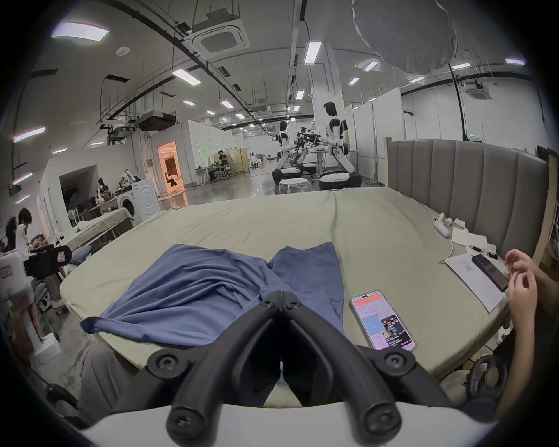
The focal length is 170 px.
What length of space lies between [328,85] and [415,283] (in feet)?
22.87

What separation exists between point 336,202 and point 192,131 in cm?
797.8

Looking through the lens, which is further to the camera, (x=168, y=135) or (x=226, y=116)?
(x=226, y=116)

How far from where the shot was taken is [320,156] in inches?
160.87

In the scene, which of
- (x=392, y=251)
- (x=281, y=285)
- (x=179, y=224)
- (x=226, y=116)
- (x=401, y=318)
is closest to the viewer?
(x=401, y=318)

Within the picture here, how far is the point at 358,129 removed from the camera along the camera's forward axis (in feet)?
11.12

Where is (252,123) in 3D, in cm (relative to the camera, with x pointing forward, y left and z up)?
(723.9, 133.7, 500.1)

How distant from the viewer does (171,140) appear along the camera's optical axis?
19.827 feet

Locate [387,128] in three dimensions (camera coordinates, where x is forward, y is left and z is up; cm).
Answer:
(222.6, -193.6, 169.7)

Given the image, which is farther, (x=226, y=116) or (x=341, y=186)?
(x=226, y=116)

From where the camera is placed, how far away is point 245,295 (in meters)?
0.33

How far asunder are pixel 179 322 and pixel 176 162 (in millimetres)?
8502

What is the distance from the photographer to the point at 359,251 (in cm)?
43.3

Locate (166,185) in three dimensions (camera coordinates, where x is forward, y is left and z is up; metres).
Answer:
(6.802, 5.535, 1.883)

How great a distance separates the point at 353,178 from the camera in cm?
242.2

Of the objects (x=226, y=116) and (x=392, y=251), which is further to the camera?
(x=226, y=116)

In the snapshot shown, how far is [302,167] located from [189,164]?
17.124 feet

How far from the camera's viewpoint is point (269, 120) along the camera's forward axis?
7.35 metres

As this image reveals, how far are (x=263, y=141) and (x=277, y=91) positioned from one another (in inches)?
114.01

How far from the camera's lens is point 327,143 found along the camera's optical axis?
7.477 feet

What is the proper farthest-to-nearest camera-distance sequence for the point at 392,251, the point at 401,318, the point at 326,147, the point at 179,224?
1. the point at 326,147
2. the point at 179,224
3. the point at 392,251
4. the point at 401,318

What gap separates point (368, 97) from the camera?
7094 millimetres

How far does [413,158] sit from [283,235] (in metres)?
0.86
